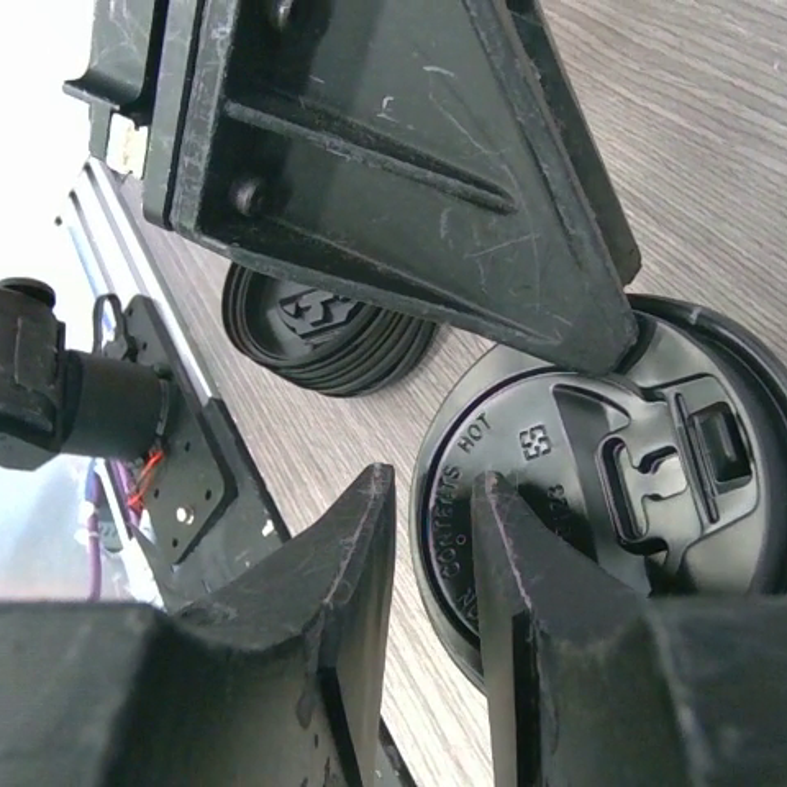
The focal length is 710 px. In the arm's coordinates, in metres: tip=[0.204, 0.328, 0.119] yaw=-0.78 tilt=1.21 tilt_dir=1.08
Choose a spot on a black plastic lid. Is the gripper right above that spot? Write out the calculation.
Black plastic lid: at (671, 459)
Where the gripper would land: (442, 489)
Offset right in the picture ≈ 0.050 m
Offset up in the picture ≈ 0.002 m
Picture right, in the arm's axes = (cos(yaw), sin(yaw)) = (cos(-0.78), sin(-0.78)) = (0.711, -0.703)
Picture up, in the arm's axes = (-sin(yaw), cos(yaw)) = (0.703, 0.711)
Move = offset right × picture right + offset up × picture up = 0.050 × (0.711, -0.703) + 0.002 × (0.703, 0.711) = (0.037, -0.034) m
New position = tip + move = (0.204, 0.328) + (0.037, -0.034) = (0.241, 0.294) m
Length of the move = √(0.037² + (-0.034)²) = 0.050 m
Lined up (within 0.02 m)? 0.050 ≥ 0.02, so no
